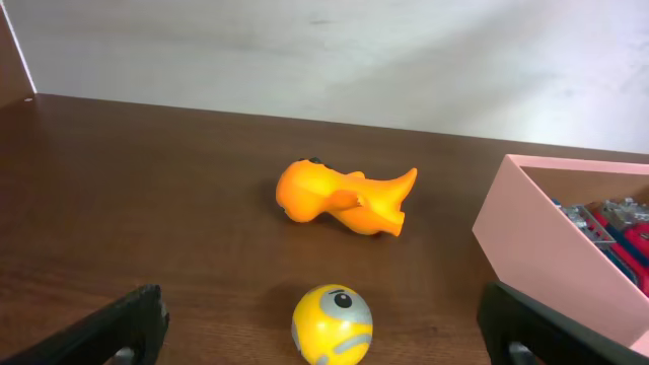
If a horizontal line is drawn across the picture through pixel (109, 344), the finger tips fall above it.
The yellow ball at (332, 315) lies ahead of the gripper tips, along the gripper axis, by 8.7 centimetres.
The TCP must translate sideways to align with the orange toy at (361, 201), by 3.4 centimetres to the right.
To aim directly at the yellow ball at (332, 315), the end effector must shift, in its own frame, down.
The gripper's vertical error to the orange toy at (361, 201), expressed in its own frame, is 8.5 centimetres down.
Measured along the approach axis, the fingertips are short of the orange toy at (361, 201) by 21.0 centimetres.
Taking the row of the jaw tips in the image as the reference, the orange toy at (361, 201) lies above it.
